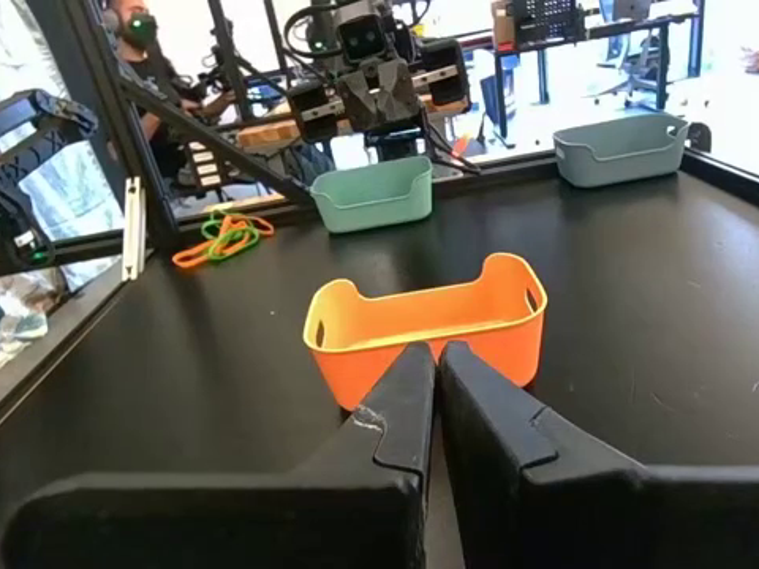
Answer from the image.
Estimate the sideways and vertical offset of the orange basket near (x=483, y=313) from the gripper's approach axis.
5.8 cm to the right / 10.2 cm down.
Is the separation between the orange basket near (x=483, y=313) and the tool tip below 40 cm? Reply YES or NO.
YES.
